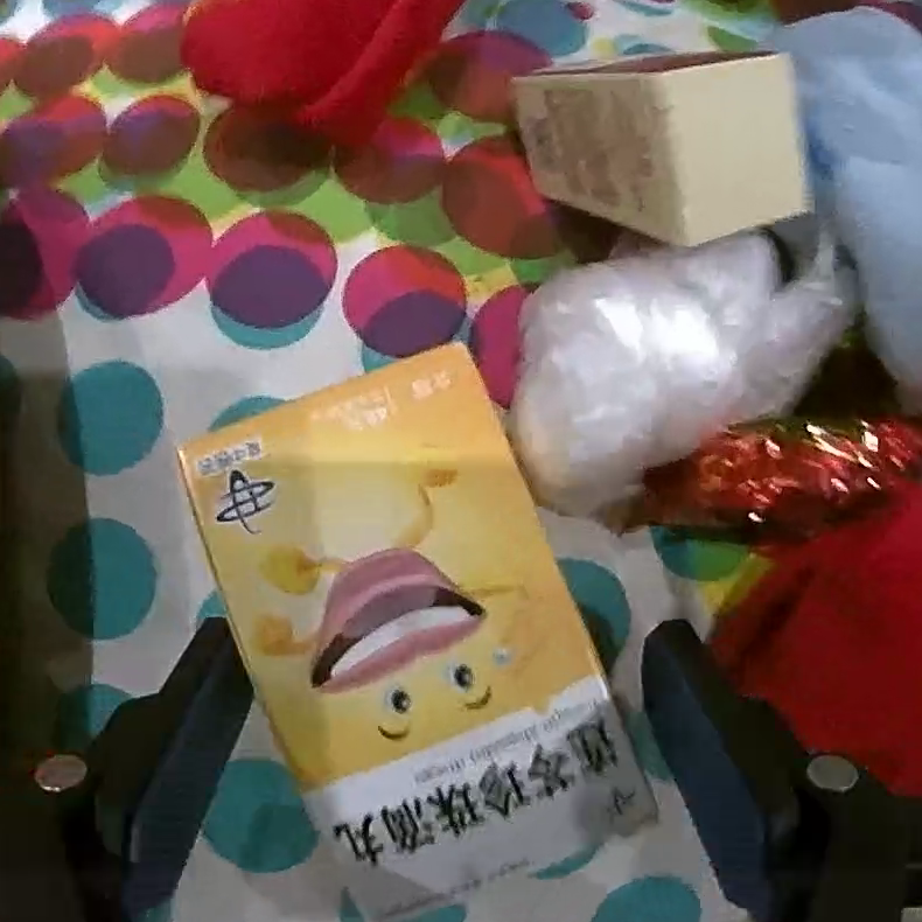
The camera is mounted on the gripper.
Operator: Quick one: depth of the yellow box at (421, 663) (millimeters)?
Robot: It's roughly 103 millimeters from the lens.
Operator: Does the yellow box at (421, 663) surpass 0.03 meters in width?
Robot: yes
